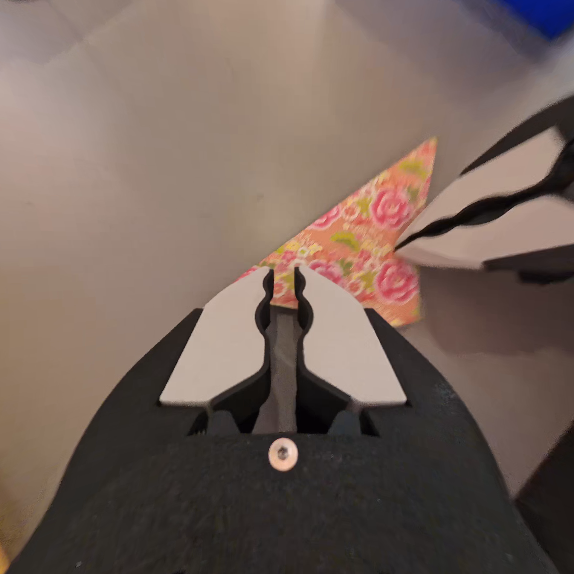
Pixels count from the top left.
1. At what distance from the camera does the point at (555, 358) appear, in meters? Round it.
Roughly 0.18m from the viewpoint.
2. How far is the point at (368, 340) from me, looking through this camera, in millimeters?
81mm from the camera.
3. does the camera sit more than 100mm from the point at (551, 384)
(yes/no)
yes
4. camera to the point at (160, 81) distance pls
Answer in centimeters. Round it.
Roughly 21cm from the viewpoint.
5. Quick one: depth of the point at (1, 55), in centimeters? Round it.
Roughly 21cm.
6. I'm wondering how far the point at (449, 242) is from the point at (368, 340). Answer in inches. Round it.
Estimated: 4in.
